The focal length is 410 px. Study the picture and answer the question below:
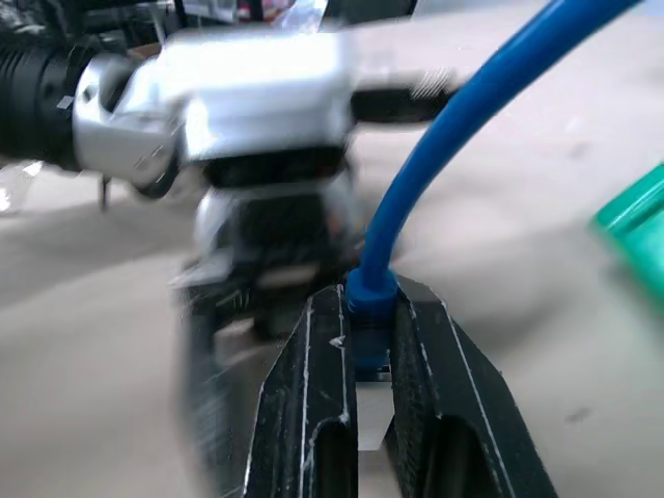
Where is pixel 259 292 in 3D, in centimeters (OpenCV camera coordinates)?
(-2.2, 1.5, 13.7)

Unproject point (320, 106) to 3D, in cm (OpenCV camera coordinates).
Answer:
(-0.2, -3.5, 10.1)

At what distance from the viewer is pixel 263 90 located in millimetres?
98

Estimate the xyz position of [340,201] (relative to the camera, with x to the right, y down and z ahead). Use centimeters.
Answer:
(0.5, -1.6, 14.4)

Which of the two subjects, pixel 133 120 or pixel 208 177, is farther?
pixel 133 120

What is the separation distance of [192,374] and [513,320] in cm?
11.7

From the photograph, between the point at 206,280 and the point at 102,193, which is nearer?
the point at 206,280

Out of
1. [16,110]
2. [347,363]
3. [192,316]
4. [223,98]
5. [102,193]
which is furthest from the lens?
[102,193]

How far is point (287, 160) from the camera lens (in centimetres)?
11.5

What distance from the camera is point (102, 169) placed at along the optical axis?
191mm

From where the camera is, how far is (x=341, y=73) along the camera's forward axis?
10.1 centimetres

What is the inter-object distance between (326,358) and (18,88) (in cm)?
19.0

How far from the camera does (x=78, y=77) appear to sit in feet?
0.58

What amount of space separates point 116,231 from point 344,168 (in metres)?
0.16

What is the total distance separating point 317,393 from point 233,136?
0.07 m

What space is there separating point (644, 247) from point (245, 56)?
0.494ft

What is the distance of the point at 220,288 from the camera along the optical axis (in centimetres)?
13.3

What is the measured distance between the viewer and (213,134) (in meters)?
0.10

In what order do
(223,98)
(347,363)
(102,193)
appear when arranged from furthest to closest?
(102,193), (223,98), (347,363)

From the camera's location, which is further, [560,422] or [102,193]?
[102,193]

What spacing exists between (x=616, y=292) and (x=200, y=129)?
166 millimetres

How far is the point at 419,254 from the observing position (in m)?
0.19

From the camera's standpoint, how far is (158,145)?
0.597 ft
